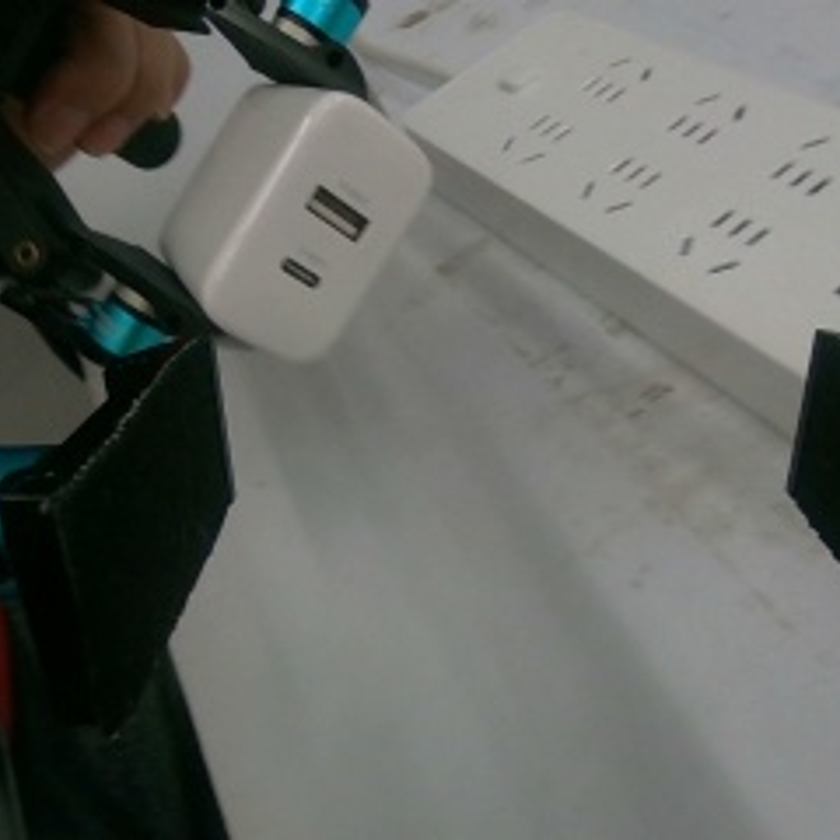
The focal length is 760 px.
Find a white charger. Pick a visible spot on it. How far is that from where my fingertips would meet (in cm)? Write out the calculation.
Where the fingertips would meet: pixel (510, 463), depth ≈ 11.2 cm
White charger: pixel (309, 183), depth ≈ 14.4 cm
Ahead = object depth − fingertip depth = 14.4 − 11.2 = 3.2 cm
Right of the fingertips ≈ -3.5 cm
Down from the fingertips ≈ -5.1 cm
Straight-line distance = √(ahead² + right² + down²) = √(3.2² + (-3.5)² + (-5.1)²) = 7.0 cm
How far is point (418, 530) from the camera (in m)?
0.226
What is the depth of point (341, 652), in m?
0.211
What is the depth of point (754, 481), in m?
0.204
